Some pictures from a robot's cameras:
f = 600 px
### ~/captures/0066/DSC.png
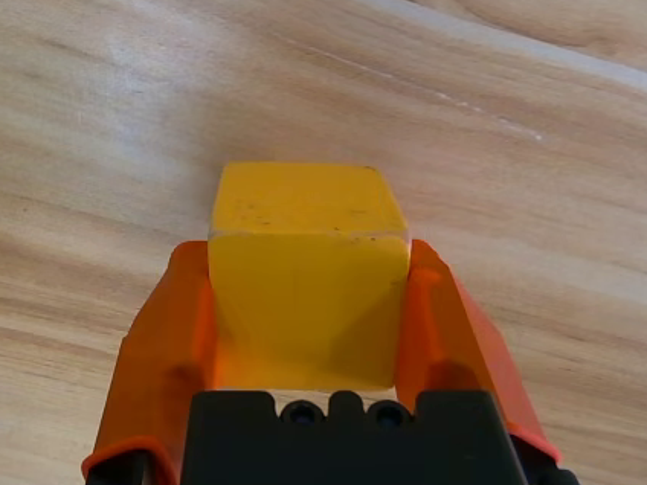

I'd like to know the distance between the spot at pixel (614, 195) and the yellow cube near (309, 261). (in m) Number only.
0.102

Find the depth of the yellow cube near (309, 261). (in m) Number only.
0.121

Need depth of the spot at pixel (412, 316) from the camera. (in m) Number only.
0.122

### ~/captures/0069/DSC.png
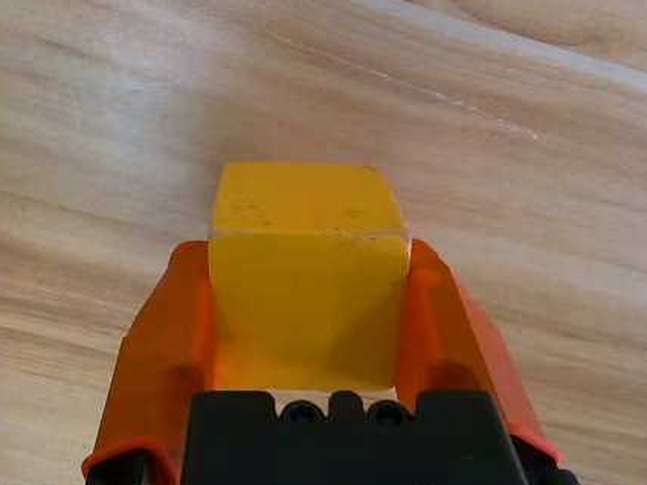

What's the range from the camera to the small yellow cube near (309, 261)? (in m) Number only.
0.121

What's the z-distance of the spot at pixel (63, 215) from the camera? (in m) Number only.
0.162

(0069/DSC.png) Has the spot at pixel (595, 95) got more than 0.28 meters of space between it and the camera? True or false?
False

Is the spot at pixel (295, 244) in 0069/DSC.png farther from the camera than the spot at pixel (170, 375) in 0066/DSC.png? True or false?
True

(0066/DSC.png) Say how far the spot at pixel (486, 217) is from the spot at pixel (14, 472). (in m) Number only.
0.180

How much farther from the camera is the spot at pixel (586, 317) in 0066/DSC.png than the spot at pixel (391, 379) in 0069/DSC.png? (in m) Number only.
0.057

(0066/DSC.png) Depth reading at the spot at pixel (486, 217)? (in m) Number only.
0.175

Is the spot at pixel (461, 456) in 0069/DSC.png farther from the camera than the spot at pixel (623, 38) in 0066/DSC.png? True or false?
False

